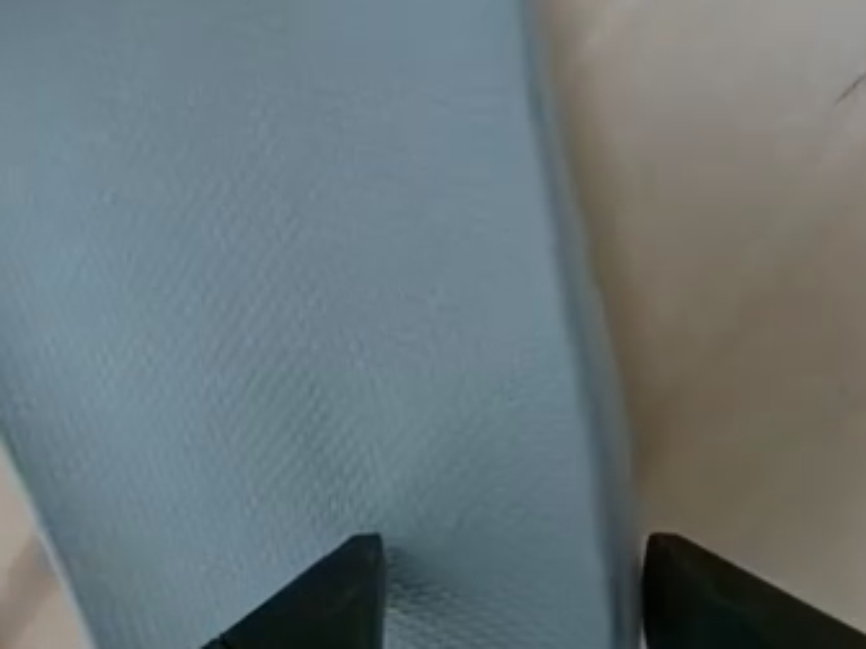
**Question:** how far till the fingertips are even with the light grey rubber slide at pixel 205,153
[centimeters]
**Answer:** About 2.8 centimeters along the axis.

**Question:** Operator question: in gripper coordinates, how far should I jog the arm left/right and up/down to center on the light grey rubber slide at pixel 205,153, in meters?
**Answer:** The in-plane displacement from the gripper axis to the light grey rubber slide at pixel 205,153 amounts to 0.040 meters to the left and 0.052 meters up.

